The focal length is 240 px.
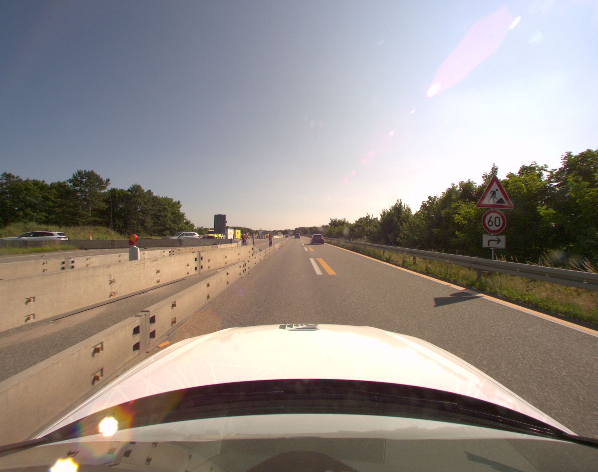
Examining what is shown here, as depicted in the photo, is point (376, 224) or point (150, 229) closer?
point (376, 224)

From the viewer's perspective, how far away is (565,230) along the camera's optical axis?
894 cm

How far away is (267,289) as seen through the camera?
663cm

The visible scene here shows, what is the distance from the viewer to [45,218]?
4226 centimetres

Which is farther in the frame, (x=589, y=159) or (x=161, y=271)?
(x=589, y=159)

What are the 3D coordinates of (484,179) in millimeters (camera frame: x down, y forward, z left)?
(-4088, 17771, -13489)

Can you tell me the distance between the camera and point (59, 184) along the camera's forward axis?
38.5 metres

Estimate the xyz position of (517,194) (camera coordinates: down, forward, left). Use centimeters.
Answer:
(-183, 1084, -965)

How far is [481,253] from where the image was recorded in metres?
12.7

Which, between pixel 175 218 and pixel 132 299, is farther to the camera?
pixel 175 218

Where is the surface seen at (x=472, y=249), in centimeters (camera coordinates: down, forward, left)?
(66, 1230, -868)

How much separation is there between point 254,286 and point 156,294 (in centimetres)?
262

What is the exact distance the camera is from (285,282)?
25.2 feet

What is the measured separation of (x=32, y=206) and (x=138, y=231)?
1598 centimetres

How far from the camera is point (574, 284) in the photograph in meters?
4.69

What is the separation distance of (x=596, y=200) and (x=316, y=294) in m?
9.45

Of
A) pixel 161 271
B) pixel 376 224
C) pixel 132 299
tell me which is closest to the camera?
pixel 132 299

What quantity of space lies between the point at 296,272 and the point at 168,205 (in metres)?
53.7

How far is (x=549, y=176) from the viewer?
10560 millimetres

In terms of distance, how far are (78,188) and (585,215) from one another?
191ft

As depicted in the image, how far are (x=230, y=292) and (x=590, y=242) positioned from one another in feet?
33.2

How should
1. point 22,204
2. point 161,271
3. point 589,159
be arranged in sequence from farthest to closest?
point 22,204
point 589,159
point 161,271

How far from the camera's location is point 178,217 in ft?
183
